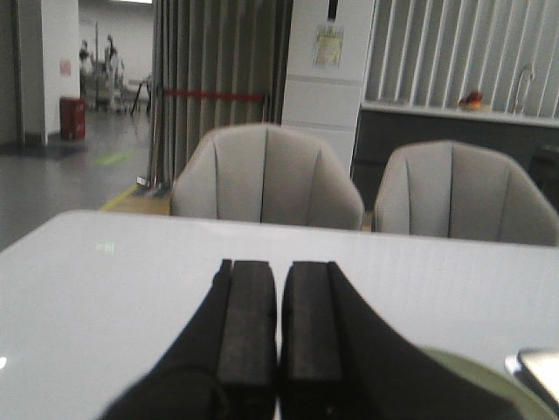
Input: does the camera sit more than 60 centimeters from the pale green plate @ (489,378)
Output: No
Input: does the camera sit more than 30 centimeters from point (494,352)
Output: Yes
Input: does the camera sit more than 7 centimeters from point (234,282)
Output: Yes
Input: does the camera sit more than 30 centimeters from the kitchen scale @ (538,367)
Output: Yes
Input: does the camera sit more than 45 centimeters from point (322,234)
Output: Yes
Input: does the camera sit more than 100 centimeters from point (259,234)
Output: No
